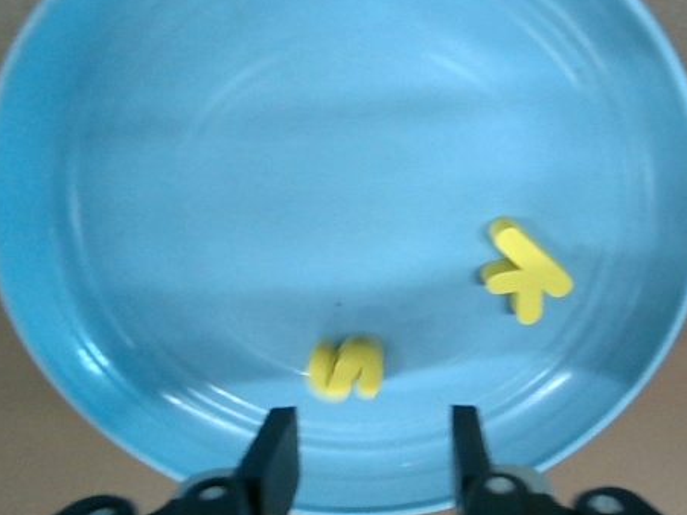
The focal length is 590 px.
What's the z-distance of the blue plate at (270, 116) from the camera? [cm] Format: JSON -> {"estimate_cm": 16.4}
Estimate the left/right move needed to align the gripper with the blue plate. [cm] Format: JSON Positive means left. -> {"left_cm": 2.9}
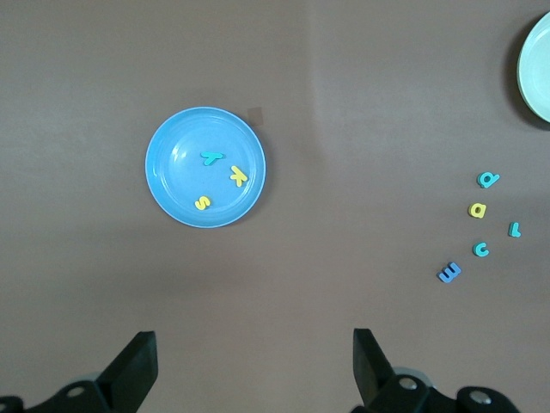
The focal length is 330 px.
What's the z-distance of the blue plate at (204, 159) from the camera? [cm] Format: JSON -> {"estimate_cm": 56.3}
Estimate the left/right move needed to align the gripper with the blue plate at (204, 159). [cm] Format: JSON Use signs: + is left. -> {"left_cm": 11.3}
